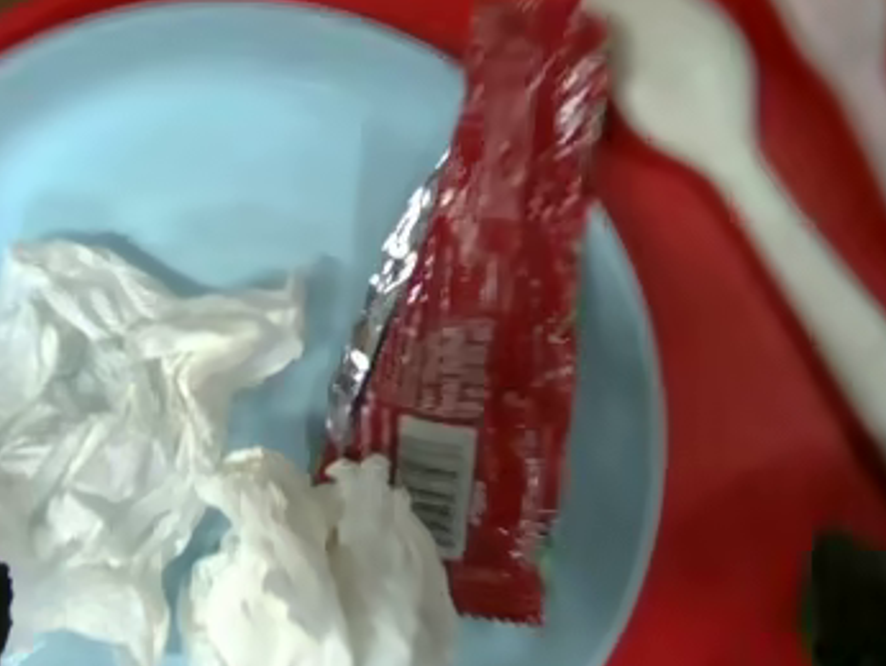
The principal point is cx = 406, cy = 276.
Question: In cm, what are the coordinates of the red snack wrapper in a camera-aligned frame (x right, y down, z forward) whose origin is the gripper's fingertip point?
Answer: 1.4, -2.3, 7.7

